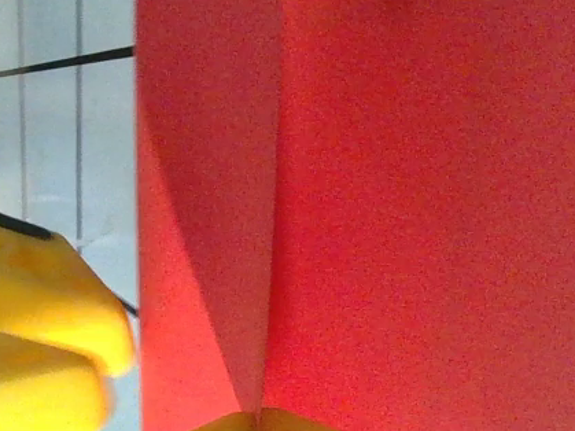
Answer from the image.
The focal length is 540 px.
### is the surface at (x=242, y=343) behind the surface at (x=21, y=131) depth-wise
no

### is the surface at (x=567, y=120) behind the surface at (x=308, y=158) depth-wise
no

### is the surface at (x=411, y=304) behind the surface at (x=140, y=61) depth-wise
no

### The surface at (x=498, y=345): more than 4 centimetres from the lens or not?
yes

